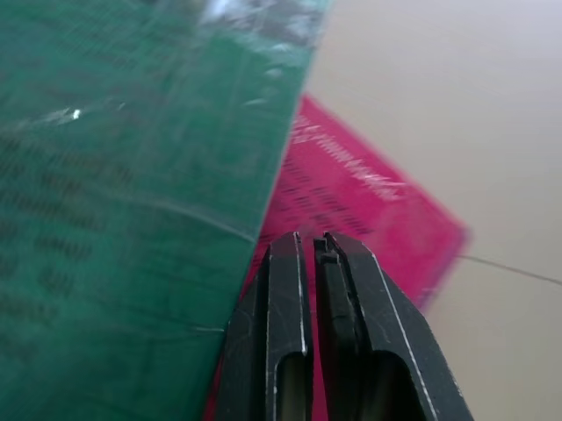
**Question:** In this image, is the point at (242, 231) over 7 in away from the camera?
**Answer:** Nope

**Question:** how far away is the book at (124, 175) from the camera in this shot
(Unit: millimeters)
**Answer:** About 90 mm

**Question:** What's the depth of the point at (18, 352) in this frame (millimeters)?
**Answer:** About 72 mm

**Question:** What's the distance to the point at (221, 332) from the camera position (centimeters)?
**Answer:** About 8 cm

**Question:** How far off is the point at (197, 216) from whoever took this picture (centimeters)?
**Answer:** About 9 cm

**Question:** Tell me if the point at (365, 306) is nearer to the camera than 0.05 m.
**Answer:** Nope

